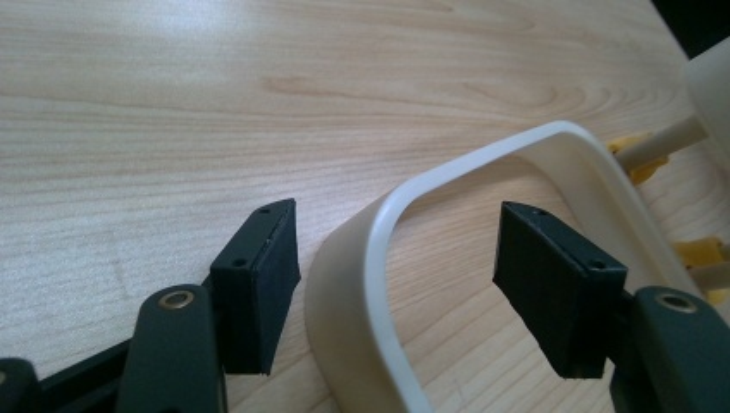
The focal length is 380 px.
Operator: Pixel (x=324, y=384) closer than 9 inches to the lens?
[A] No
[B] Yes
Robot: [B] Yes
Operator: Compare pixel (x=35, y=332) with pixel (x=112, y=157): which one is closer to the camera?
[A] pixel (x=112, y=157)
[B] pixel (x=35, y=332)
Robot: [B] pixel (x=35, y=332)
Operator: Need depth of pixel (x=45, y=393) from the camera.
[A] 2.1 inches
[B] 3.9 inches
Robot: [A] 2.1 inches
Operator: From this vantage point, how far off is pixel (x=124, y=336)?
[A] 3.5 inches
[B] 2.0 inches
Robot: [A] 3.5 inches
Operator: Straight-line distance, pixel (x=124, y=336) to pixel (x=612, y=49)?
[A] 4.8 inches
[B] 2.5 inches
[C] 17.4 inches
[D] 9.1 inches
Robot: [C] 17.4 inches
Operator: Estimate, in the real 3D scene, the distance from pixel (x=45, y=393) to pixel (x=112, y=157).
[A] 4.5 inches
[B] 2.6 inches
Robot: [B] 2.6 inches
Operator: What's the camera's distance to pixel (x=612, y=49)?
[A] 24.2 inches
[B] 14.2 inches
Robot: [B] 14.2 inches
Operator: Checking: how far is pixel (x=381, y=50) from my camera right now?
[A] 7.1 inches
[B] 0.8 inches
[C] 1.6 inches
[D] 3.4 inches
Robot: [A] 7.1 inches
